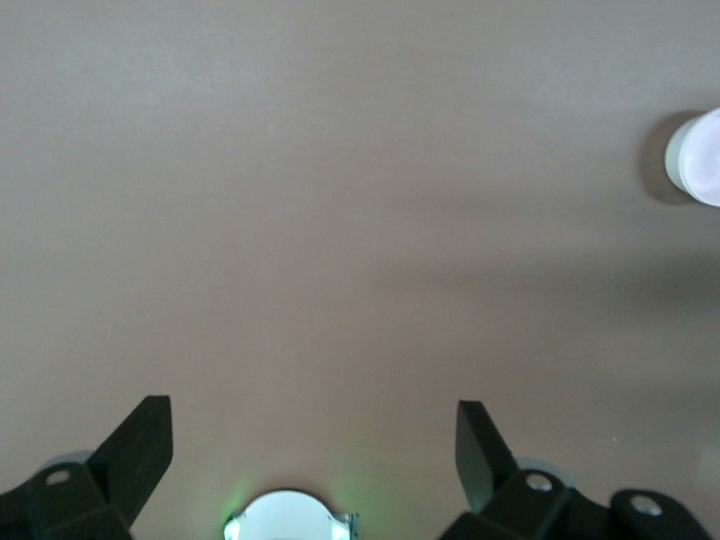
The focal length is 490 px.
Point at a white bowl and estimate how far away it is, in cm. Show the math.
Position in the image: (704, 151)
Opposite edges: (703, 115), (703, 201)
Span in pixels = 201 - 115 = 86 px
Actual span: about 10.3 cm
Depth = focal length * actual span / span in pixels = 490 * 10.3 / 86 = 58.7 cm
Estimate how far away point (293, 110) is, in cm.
58.9
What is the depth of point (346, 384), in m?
0.671
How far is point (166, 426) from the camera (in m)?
0.150
